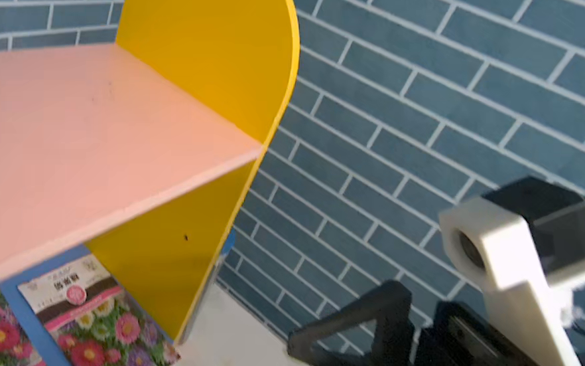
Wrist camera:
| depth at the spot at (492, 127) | 0.651 metres |
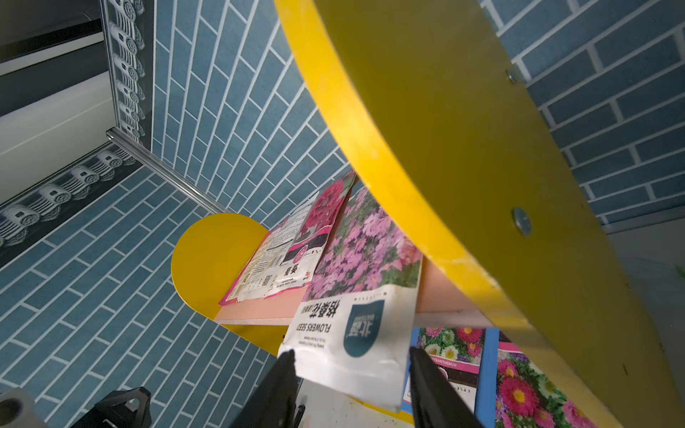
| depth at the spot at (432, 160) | 0.066 metres |
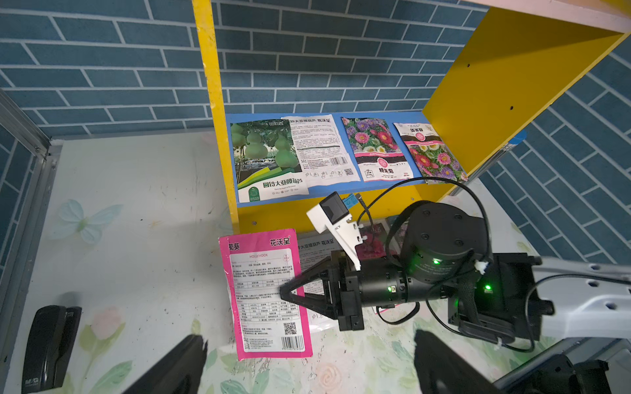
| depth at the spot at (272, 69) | 0.557 metres |
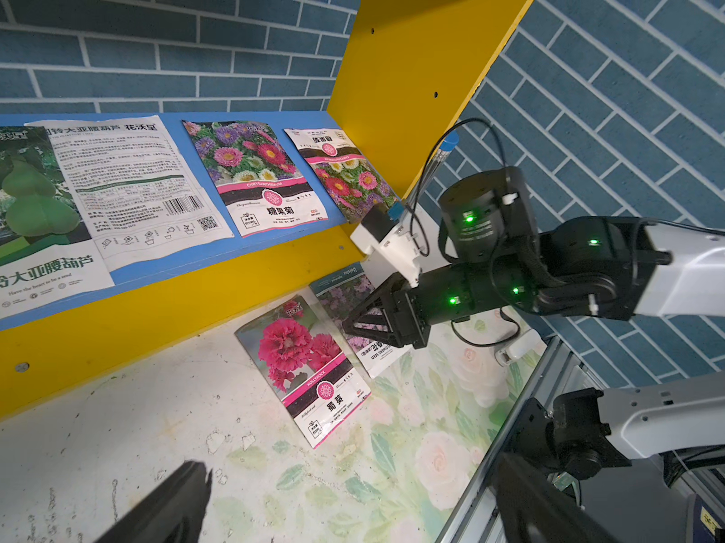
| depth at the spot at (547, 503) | 0.069 metres |
